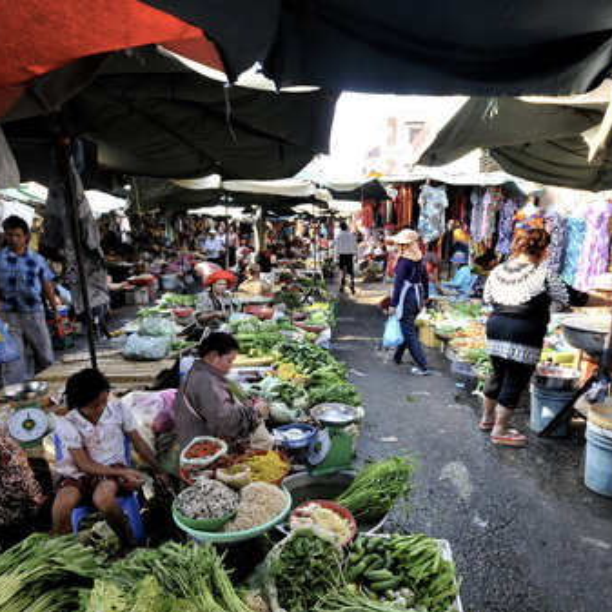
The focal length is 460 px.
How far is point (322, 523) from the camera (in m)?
2.57
